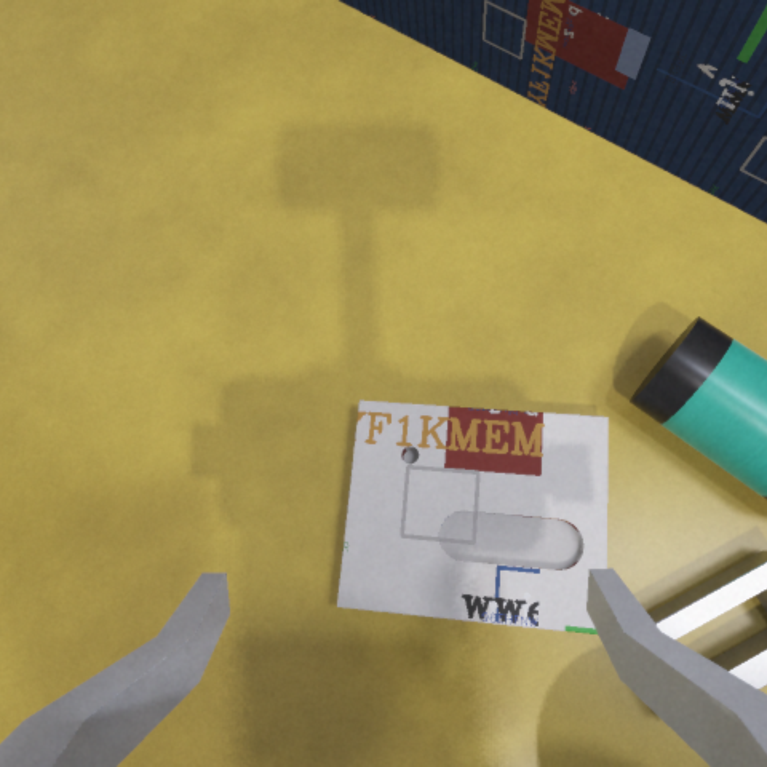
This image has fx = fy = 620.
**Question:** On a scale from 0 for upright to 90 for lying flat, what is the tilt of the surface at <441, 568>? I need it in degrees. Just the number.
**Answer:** 90

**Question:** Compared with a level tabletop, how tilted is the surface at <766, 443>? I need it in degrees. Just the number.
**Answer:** 34

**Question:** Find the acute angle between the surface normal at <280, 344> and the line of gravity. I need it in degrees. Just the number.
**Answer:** 0

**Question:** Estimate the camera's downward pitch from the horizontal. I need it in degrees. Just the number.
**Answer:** 73

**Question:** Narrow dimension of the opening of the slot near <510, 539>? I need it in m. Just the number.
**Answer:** 0.02

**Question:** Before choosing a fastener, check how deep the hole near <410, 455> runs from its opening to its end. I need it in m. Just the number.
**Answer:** 0.01

